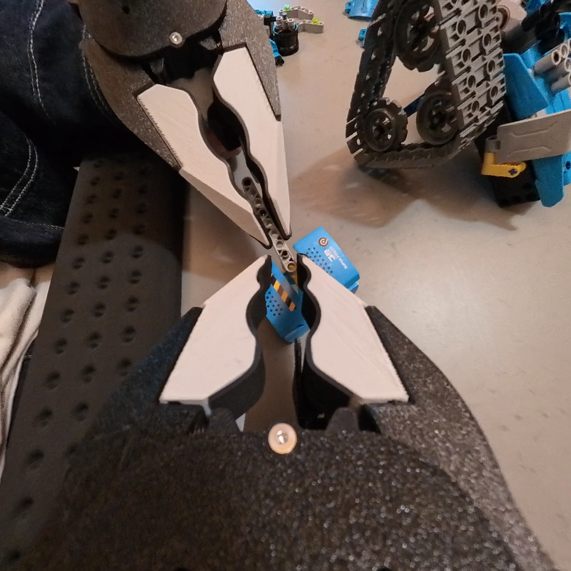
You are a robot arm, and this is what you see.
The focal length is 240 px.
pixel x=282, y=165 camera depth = 139mm
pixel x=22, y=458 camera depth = 137mm
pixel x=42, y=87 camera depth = 202mm
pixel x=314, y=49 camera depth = 298mm
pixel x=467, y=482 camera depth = 48mm
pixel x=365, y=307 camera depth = 95mm
